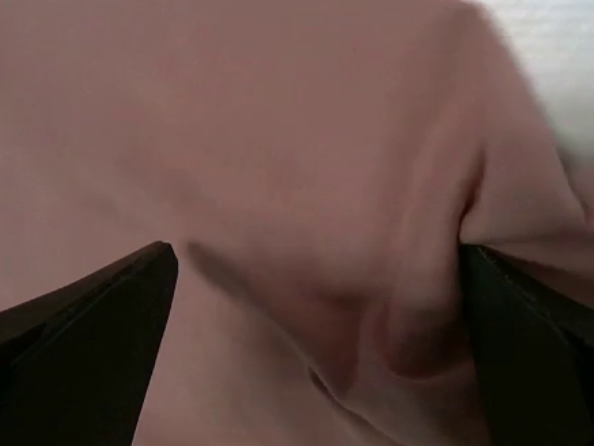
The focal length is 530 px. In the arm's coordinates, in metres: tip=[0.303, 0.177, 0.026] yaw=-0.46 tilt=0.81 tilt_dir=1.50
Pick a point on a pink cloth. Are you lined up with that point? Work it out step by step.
Pink cloth: pixel (177, 68)
Where the gripper would land if lowered straight down: (320, 255)
Error right in the picture ≈ -0.051 m
Error up in the picture ≈ 0.054 m
Picture right, in the arm's axes = (cos(yaw), sin(yaw)) = (cos(-0.46), sin(-0.46)) = (0.896, -0.444)
Picture up, in the arm's axes = (-sin(yaw), cos(yaw)) = (0.444, 0.896)
Move = error right × picture right + error up × picture up = -0.051 × (0.896, -0.444) + 0.054 × (0.444, 0.896) = (-0.022, 0.071) m
New position = tip + move = (0.303, 0.177) + (-0.022, 0.071) = (0.281, 0.248) m
Distance to move = √((-0.022)² + 0.071²) = 0.074 m
Lined up (within 0.02 m)? 0.074 ≥ 0.02, so no
